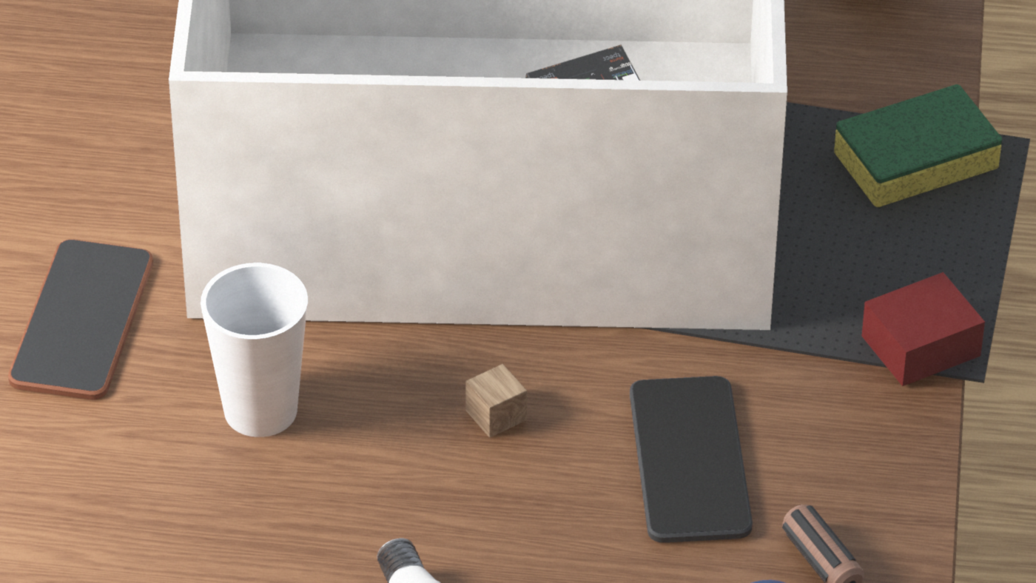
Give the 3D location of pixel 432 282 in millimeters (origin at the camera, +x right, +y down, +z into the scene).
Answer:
(-58, -6, 2722)

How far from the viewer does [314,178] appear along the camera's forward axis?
2.655m

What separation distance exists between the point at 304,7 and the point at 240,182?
30.9cm

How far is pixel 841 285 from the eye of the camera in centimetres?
277.7

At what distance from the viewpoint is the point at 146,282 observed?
277.6cm

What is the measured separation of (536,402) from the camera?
2701 millimetres

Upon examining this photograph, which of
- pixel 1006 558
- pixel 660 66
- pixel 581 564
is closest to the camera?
pixel 581 564

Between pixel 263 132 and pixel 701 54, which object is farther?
pixel 701 54

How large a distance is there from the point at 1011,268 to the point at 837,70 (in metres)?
1.220

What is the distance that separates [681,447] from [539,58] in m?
0.400

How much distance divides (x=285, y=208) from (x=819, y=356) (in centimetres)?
37.9

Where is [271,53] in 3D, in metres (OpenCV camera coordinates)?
(-0.180, -0.174, 2.939)

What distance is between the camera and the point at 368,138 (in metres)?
2.628

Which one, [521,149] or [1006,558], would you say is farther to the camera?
[1006,558]

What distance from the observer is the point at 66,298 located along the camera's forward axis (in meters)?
2.757

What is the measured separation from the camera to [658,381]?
270.4cm

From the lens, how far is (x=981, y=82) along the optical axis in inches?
170.03
